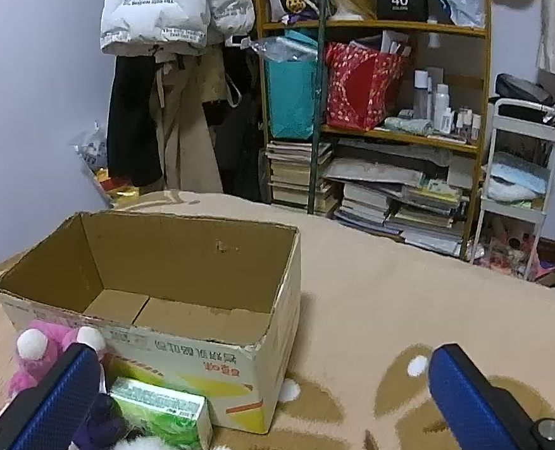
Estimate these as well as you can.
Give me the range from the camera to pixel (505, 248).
1.097 meters
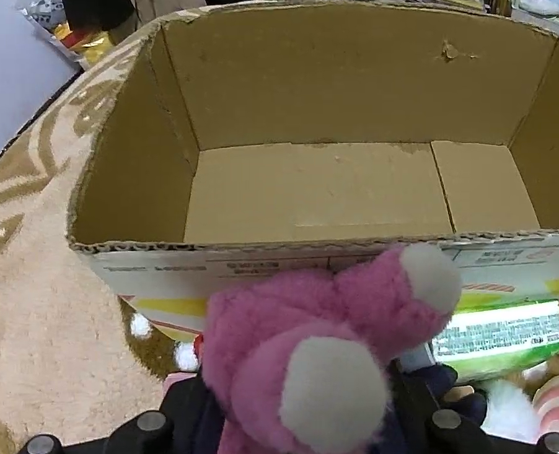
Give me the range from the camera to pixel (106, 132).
0.137 meters
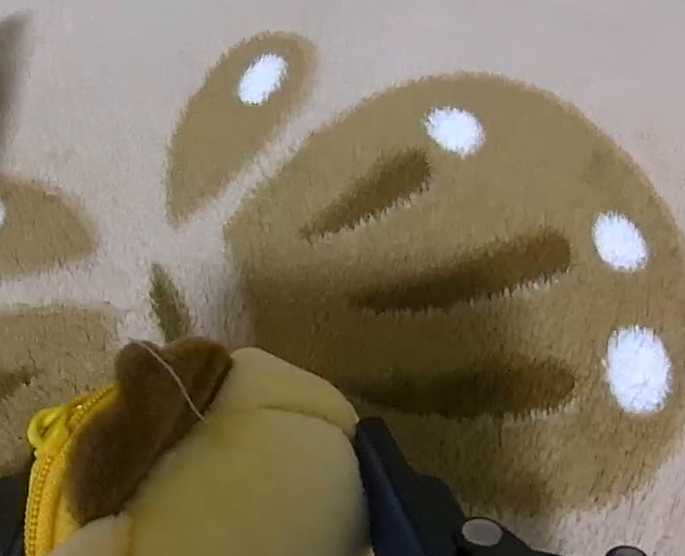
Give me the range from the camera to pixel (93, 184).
0.177 meters
